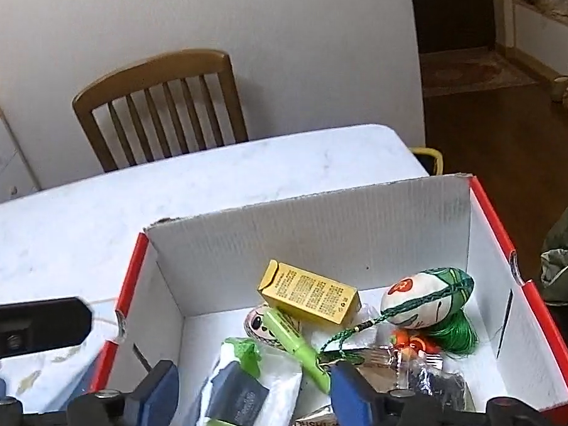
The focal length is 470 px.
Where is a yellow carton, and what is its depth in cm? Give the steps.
Location: (313, 297)
Opposite edges: (261, 280), (354, 312)
Size in the image = √((354 − 261)² + (312 − 280)²) = 98 px
Real size ≈ 7.7 cm
Depth = focal length × real size ÷ size in the image = 470 × 7.7 ÷ 98 = 36.9 cm
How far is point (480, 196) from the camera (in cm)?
32.2
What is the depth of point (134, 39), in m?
1.191
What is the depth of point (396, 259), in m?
0.397
